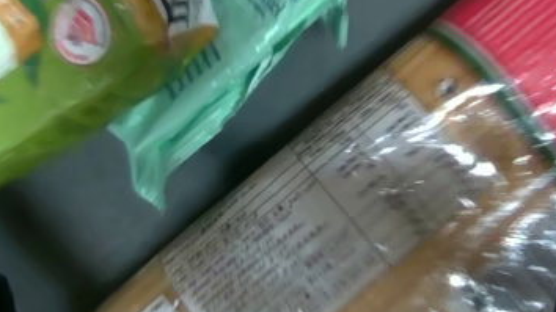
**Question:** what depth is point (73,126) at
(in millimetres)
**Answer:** 128

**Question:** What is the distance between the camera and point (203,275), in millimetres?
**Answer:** 137

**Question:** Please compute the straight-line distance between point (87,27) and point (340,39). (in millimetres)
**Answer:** 82

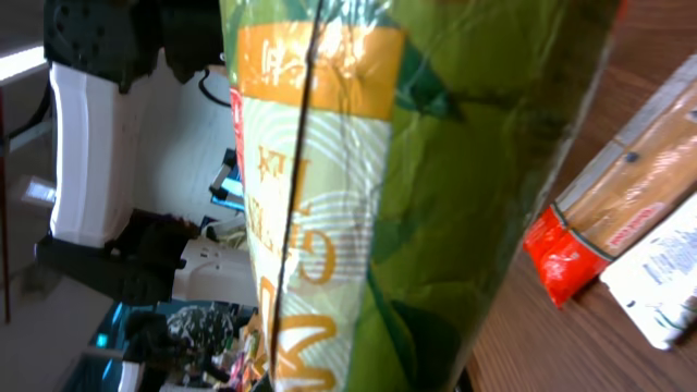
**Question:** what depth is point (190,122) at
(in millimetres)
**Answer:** 2892

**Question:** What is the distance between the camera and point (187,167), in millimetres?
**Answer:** 2990

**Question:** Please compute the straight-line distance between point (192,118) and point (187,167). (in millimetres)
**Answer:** 415

